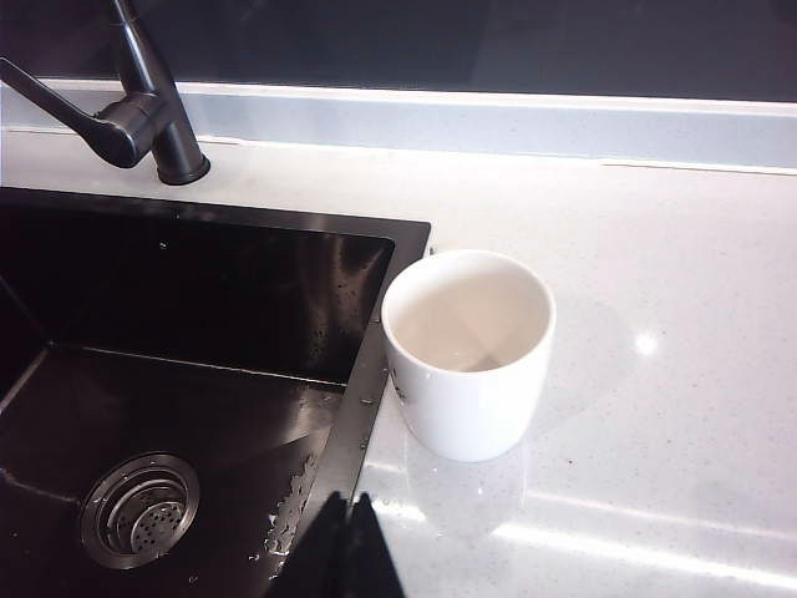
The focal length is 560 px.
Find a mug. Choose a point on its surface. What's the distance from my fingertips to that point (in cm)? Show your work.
Where the fingertips would meet: pixel (352, 517), depth ≈ 9.6 cm
Mug: pixel (472, 353), depth ≈ 36.0 cm
Ahead = object depth - fingertip depth = 36.0 - 9.6 = 26.4 cm
Right of the fingertips ≈ 5.2 cm
Down from the fingertips ≈ -0.2 cm
Total distance = √(ahead² + right² + down²) = √(26.4² + 5.2² + (-0.2)²) = 26.9 cm
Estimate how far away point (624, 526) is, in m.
0.292
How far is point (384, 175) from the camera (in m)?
0.520
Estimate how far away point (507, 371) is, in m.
0.253
